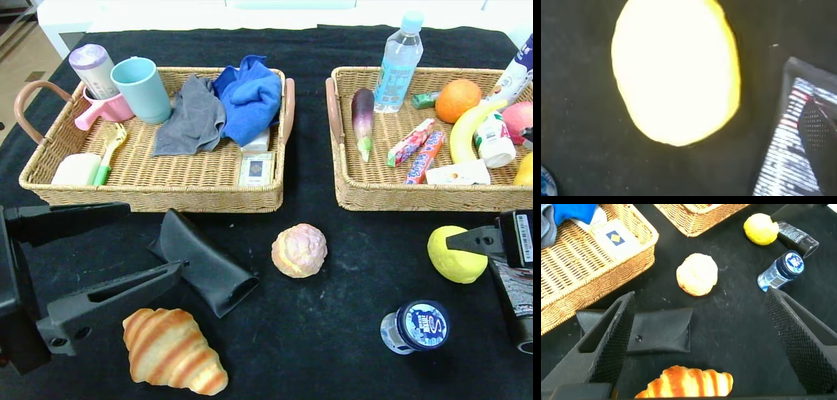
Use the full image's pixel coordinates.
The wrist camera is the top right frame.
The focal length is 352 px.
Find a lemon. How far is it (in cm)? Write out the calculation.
Location: (675, 58)
Opposite edges: (616, 80), (736, 41)
Span in the image = sqrt((736 - 616)**2 + (80 - 41)**2) = 126 px
Physical span ~ 5.7 cm
Distance = focal length * physical span / span in the image = 352 * 5.7 / 126 = 15.9 cm
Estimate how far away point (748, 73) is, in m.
0.199
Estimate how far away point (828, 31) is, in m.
0.187
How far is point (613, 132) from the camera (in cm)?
21.9
